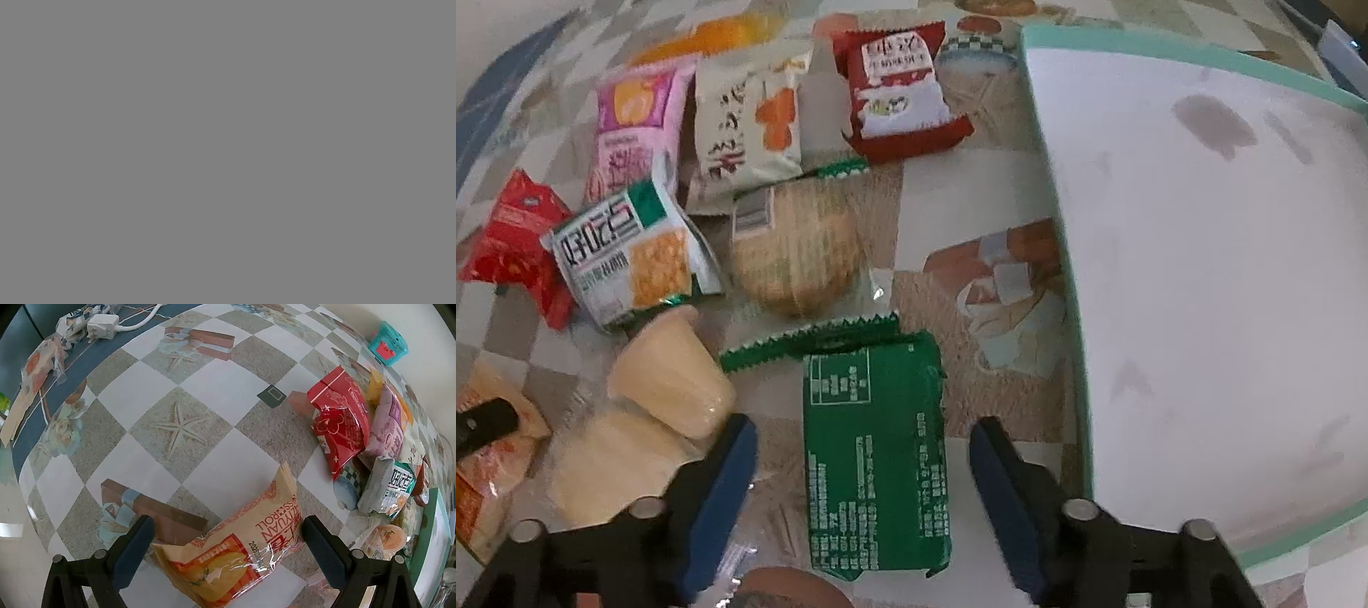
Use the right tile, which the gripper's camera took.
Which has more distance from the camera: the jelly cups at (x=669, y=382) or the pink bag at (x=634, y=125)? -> the pink bag
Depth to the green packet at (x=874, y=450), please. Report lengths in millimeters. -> approximately 122 mm
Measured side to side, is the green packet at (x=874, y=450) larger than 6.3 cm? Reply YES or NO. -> NO
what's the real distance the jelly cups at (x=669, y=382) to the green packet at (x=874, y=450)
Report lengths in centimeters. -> approximately 7.3 cm
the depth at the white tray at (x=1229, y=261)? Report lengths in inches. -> approximately 5.3 in
